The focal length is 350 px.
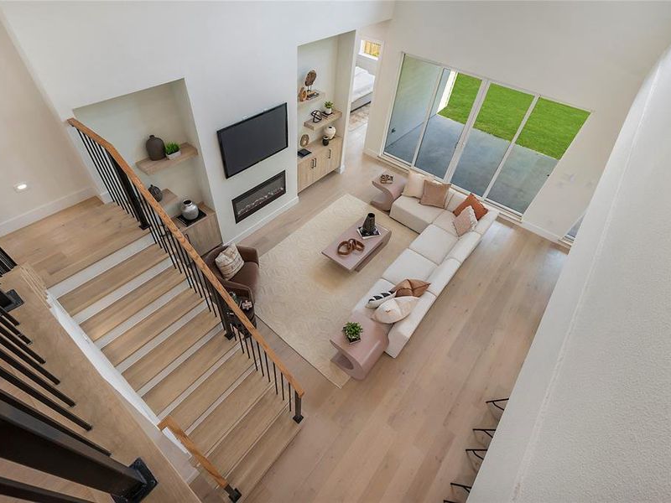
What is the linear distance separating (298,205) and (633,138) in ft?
15.8

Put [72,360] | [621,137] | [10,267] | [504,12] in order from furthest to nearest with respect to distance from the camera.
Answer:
[504,12], [621,137], [10,267], [72,360]

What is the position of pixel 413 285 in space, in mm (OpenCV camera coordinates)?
(1023, 443, 4571)

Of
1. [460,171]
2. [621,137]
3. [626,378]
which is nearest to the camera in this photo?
[626,378]

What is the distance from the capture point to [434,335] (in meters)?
4.81

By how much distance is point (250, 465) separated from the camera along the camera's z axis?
3.40 m

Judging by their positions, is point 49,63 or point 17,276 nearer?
point 17,276

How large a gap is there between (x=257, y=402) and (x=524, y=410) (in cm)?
266

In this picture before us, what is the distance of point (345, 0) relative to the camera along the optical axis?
4.72 m

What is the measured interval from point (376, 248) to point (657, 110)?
3.76m

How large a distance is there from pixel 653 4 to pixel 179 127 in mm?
5674

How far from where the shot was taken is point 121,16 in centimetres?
289

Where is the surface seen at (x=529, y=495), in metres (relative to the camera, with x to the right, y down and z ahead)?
(0.51, 0.64, 0.93)

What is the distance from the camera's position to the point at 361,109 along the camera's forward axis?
9041mm

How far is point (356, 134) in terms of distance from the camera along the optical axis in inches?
327

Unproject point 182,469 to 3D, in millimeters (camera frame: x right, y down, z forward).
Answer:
(-1407, 1997, 3175)

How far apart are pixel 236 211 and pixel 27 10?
3.15m

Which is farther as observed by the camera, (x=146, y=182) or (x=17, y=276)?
(x=146, y=182)

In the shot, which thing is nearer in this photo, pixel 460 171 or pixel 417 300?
pixel 417 300

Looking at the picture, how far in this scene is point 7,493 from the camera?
702 mm

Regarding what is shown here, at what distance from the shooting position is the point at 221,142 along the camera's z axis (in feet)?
14.2

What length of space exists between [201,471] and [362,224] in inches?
156

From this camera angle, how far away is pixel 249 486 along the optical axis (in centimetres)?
337
